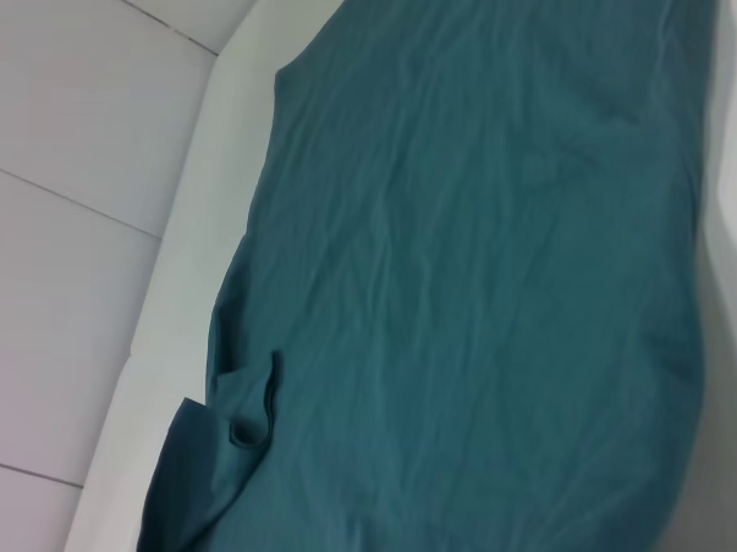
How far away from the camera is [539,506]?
0.341m

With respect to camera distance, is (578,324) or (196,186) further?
(196,186)

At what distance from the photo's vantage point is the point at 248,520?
20.94 inches

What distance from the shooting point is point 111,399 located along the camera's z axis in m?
1.050

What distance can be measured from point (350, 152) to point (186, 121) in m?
0.739

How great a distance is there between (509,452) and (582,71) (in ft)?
0.701

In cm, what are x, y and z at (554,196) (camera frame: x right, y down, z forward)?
(10.3, -4.4, 41.2)

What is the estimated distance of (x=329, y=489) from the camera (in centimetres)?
47.8

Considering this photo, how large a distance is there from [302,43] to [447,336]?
0.574 m

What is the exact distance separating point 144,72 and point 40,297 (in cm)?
44.6

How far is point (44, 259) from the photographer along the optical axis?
1.057 metres

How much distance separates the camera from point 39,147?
1.104 meters

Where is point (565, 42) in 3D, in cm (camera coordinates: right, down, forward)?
(11.5, -13.7, 43.7)

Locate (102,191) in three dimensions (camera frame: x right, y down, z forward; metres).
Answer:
(-0.409, -0.131, 1.149)

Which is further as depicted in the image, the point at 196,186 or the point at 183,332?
the point at 196,186

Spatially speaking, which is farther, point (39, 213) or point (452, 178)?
point (39, 213)

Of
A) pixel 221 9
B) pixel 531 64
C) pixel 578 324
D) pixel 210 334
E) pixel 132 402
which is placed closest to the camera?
pixel 578 324

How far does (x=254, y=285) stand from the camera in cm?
71.4

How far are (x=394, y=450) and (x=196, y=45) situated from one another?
1.096 meters

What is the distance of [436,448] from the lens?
0.415 metres

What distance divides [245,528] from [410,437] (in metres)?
0.169

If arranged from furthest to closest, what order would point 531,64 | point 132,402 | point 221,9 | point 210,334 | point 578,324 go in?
1. point 221,9
2. point 132,402
3. point 210,334
4. point 531,64
5. point 578,324

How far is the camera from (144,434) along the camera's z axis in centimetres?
83.5
